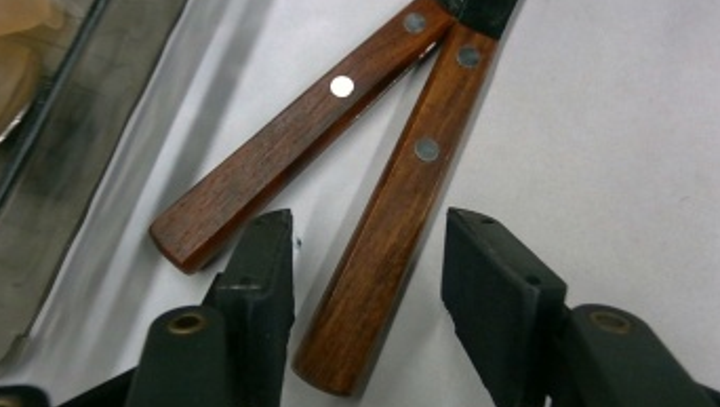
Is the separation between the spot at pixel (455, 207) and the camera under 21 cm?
Yes.
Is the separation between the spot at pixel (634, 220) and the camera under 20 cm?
Yes.
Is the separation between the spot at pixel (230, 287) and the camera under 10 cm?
Yes.
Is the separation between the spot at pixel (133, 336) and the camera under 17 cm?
Yes.
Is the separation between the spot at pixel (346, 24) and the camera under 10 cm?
No.
